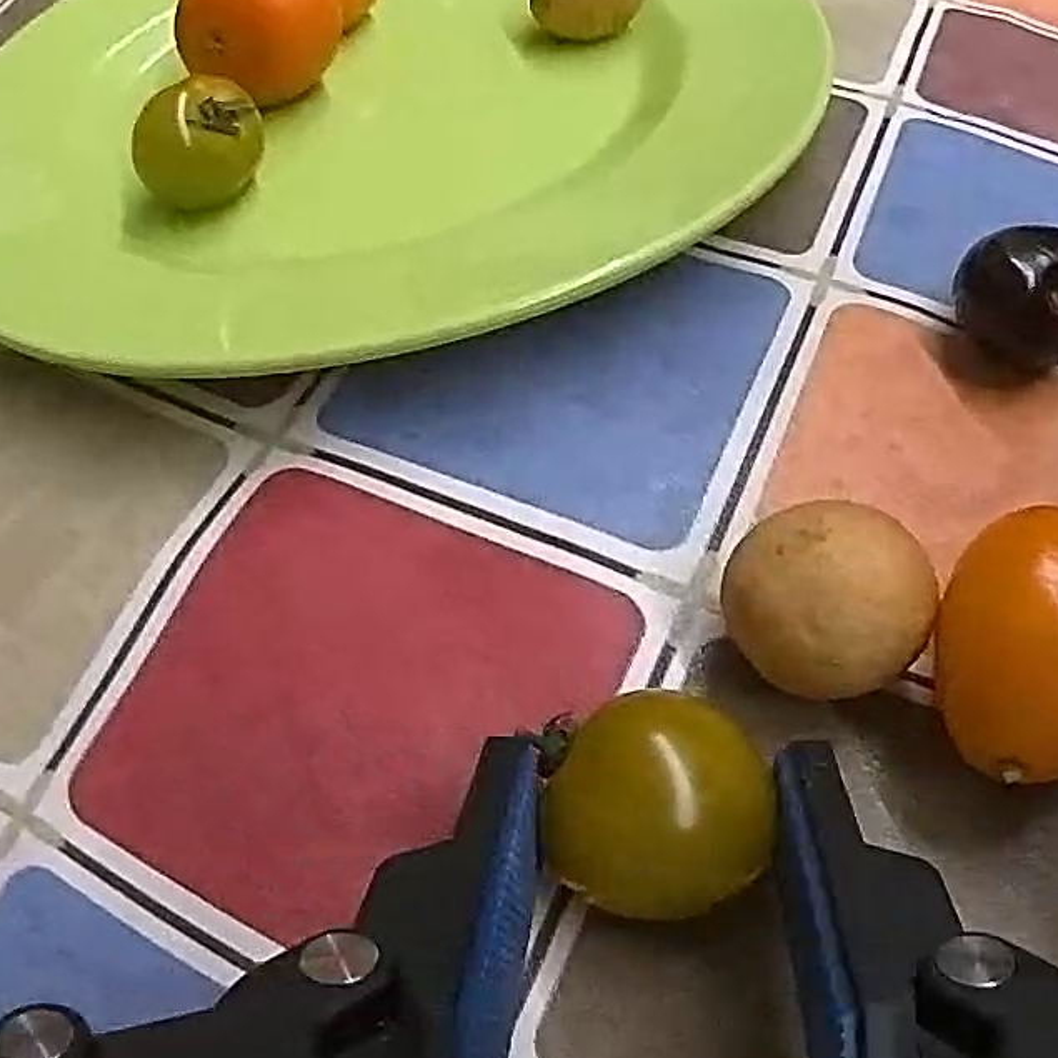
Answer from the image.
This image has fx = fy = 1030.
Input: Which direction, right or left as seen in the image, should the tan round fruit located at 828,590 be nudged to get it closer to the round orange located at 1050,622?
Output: right
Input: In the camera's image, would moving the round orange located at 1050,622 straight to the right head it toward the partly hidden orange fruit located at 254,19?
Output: no
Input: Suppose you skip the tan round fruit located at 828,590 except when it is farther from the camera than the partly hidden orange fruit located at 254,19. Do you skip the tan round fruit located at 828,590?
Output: yes
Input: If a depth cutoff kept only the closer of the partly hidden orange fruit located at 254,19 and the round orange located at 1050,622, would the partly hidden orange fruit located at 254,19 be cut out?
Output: yes
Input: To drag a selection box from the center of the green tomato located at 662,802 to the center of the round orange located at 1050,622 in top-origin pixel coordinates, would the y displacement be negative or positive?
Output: negative
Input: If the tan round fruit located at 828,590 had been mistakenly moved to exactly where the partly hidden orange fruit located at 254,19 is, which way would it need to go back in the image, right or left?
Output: right
